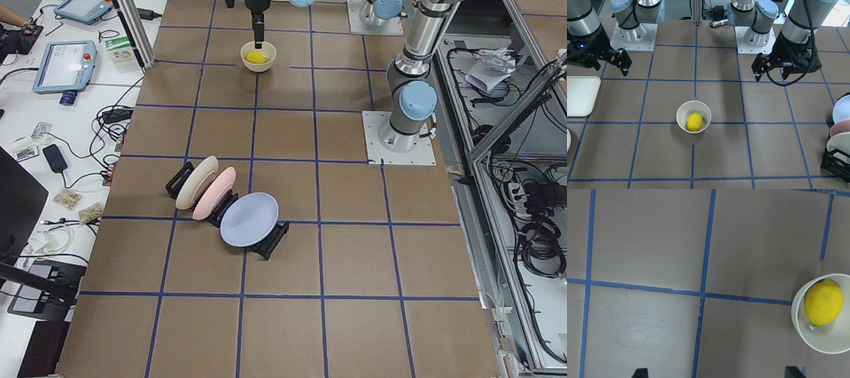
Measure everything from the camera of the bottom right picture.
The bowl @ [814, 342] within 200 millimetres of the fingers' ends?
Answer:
no
